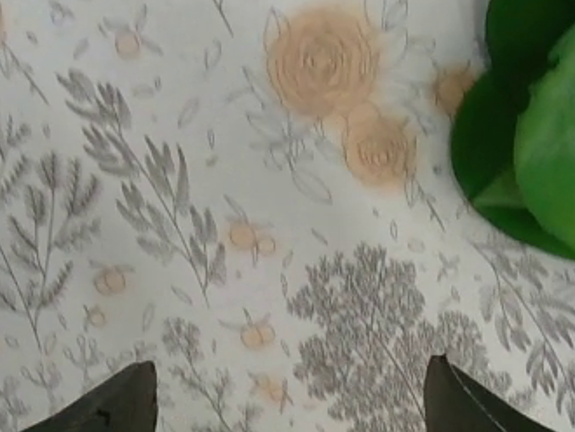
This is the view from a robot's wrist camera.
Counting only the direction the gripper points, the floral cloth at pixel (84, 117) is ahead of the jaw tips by 15.1 centimeters.
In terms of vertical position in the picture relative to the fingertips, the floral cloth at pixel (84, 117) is further up.
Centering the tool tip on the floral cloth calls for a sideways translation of 8.6 centimeters left.
